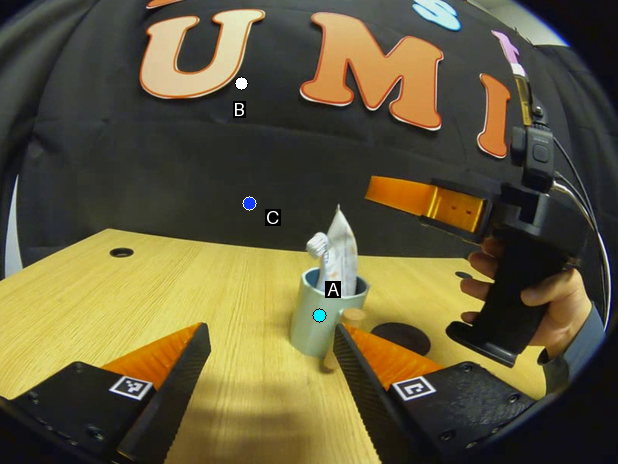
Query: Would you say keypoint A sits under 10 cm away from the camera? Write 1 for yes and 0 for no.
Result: 0
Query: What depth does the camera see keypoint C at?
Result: 57.9 cm
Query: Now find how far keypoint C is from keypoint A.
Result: 40.2 cm
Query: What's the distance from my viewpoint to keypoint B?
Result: 44.5 cm
